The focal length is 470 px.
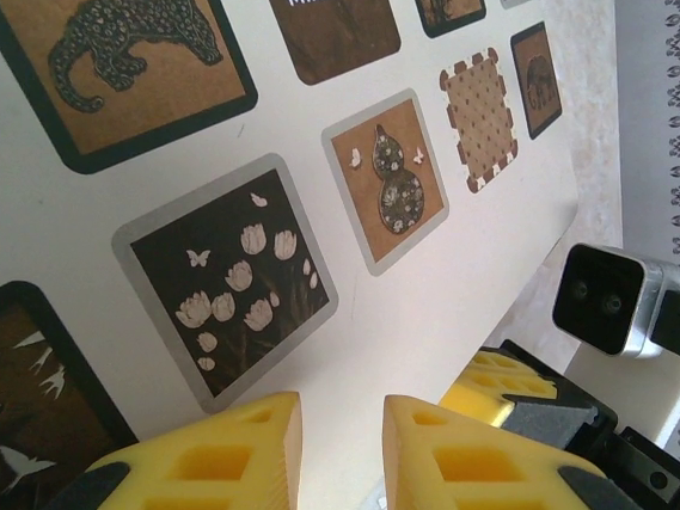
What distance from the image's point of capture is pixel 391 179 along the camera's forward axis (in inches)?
4.82

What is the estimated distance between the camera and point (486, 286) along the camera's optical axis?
158 mm

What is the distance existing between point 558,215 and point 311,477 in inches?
6.00

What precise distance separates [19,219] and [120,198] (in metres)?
0.014

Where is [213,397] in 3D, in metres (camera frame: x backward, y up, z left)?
(-0.087, -0.026, 0.023)

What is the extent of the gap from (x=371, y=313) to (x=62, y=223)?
2.81 inches

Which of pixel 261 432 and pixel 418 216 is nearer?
pixel 261 432

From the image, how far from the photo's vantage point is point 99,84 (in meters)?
0.072

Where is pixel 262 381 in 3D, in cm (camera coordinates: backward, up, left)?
(-9.4, -2.5, 1.6)

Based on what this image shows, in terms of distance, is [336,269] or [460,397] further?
[460,397]

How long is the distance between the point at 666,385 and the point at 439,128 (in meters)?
0.145

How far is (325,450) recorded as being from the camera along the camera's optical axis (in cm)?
10.7

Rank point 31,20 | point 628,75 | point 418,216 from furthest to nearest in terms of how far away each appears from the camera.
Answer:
point 628,75 → point 418,216 → point 31,20

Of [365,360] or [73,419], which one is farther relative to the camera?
[365,360]

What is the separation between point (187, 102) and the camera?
82 mm

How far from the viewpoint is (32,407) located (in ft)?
0.220

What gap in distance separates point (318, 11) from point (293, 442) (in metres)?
0.090

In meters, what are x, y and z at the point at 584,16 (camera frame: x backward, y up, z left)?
(-0.466, 0.241, -0.247)

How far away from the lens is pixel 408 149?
12.7cm

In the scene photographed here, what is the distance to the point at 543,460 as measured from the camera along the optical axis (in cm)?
6.6

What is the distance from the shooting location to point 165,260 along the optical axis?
0.262 ft

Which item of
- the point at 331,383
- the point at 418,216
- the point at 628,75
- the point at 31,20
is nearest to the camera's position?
the point at 31,20

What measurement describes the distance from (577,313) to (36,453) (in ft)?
0.676
